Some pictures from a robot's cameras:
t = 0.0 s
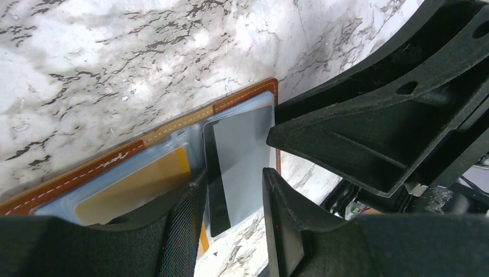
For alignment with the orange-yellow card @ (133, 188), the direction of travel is left.
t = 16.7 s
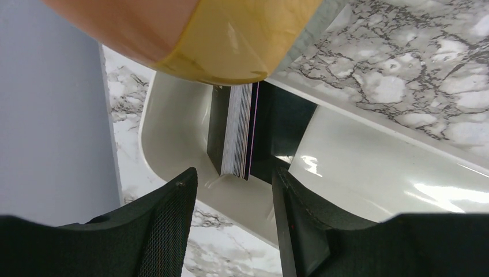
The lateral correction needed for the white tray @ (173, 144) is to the left.
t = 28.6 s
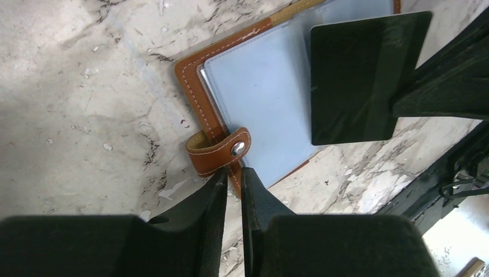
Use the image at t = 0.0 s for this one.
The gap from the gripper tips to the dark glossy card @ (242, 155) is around 1 inch.
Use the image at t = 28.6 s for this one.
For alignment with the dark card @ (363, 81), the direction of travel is right.
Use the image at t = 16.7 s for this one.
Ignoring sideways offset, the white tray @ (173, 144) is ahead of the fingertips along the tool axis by 2 inches.
